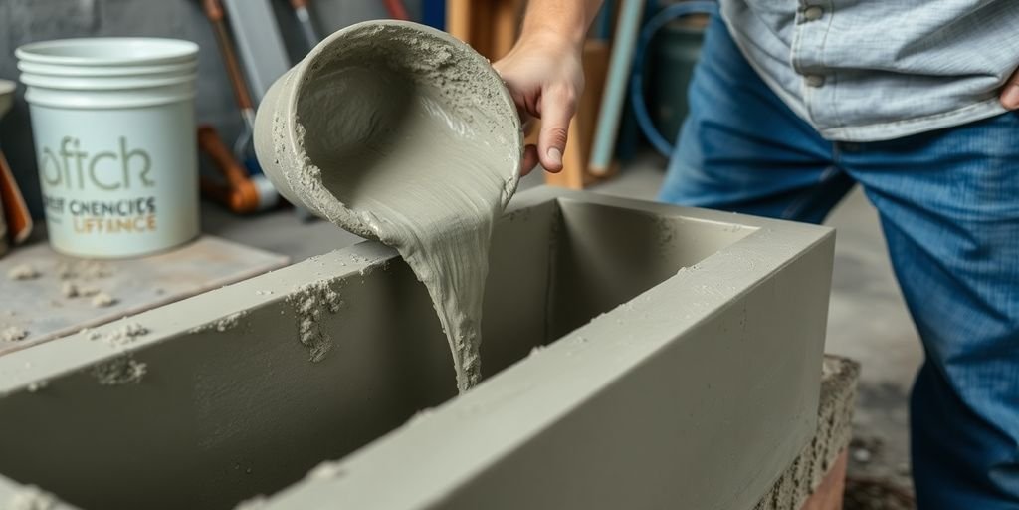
Of the white plastic bucket and the orange tool handle at pixel [230, 172], the one in front from the camera's view is the white plastic bucket.
Relative to the camera, the bucket lid rim at pixel [163, 55] sits at a depth of 1.65 m.
The distance between the lens and point [285, 150] is 1.02 m.
In this image, the depth of point [920, 103] is roughly 1.14 m.
Point [138, 185] has a depth from the camera of 1.67 m.
The straight-line distance between the white plastic bucket at pixel [114, 141] and the orange tool handle at pixel [230, 172] is 0.33 m.
The depth of point [553, 395] is 0.89 m.
